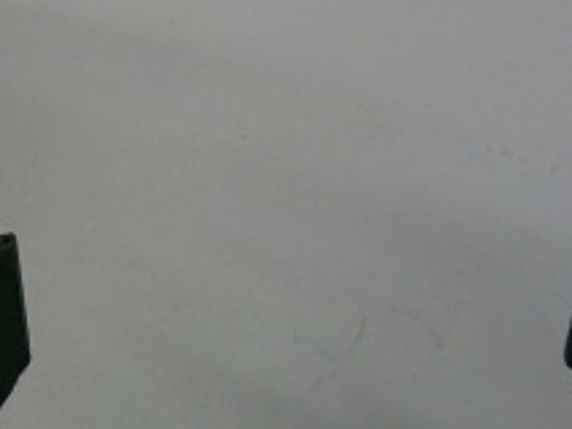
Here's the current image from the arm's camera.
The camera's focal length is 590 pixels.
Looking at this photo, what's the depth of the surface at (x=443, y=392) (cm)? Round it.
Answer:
14 centimetres
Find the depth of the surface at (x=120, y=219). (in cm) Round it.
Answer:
17 centimetres
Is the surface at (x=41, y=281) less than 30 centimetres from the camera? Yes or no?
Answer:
yes
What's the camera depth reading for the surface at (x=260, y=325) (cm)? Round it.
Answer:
15 centimetres
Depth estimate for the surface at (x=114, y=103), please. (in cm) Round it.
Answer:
21 centimetres
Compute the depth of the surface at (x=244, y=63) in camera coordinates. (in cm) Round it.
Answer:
23 centimetres
